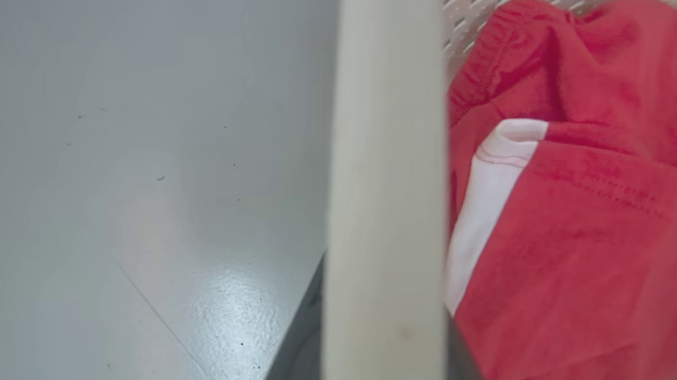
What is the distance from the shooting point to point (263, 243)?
0.679 ft

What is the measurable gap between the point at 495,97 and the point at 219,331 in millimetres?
181

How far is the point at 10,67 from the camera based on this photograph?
0.193 meters

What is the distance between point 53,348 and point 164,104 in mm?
135

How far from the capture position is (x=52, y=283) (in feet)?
0.654

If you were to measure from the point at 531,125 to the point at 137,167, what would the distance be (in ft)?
0.617

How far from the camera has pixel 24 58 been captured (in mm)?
194

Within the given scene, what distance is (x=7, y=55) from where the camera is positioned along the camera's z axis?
19.3cm

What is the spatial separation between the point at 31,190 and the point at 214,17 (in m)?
0.124

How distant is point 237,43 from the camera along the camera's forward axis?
0.201 meters

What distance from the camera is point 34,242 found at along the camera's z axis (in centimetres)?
19.8

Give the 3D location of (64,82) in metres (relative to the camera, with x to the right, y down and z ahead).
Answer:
(-0.134, -0.053, 0.196)

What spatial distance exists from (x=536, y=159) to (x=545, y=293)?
2.20 inches

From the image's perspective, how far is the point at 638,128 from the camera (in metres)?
0.152

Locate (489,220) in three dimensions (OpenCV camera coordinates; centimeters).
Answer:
(6.2, 1.3, 15.6)

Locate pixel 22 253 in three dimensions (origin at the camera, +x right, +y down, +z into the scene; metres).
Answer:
(-0.155, 0.032, 0.197)

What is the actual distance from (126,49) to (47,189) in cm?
7.9

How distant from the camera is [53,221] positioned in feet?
0.650
